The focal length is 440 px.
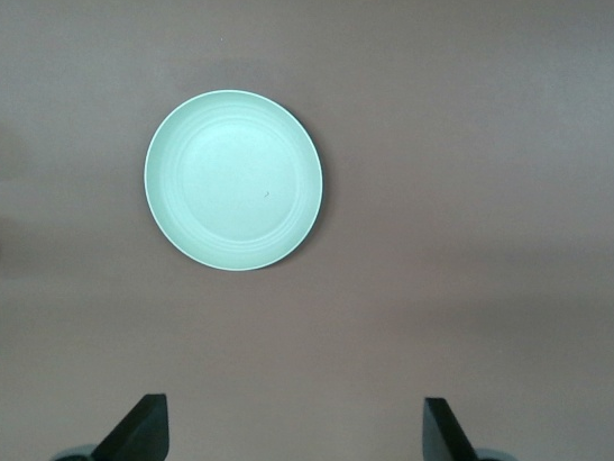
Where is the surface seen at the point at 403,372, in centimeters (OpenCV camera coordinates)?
(13.6, 20.0, 59.8)

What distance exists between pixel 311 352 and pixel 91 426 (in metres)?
0.359

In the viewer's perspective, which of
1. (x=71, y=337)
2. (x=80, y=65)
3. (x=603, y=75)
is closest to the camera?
(x=603, y=75)

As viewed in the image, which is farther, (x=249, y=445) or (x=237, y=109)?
(x=249, y=445)

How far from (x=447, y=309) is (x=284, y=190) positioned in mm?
272

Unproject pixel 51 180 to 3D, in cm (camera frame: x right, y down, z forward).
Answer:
(-34.4, -6.7, 60.0)

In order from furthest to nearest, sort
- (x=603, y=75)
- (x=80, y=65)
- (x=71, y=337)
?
(x=71, y=337), (x=80, y=65), (x=603, y=75)

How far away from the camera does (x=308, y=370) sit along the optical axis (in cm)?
61.1

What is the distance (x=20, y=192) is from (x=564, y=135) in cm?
71.9

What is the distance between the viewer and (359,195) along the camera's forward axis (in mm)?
567

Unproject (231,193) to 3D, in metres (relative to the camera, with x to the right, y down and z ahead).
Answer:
(-0.098, -0.047, 0.576)

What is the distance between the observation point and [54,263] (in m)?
0.620

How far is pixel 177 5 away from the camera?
1.805 ft

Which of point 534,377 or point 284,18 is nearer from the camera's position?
point 284,18

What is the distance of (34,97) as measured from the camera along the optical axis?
58.4 centimetres

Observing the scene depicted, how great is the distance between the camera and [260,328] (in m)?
0.607

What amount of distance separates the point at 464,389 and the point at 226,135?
0.476 meters

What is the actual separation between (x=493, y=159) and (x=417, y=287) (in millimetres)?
193

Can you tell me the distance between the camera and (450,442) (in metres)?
0.114

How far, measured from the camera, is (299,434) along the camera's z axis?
62.8 cm

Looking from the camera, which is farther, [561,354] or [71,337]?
[71,337]

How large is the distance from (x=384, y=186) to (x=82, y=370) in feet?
1.676

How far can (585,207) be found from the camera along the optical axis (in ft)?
1.784
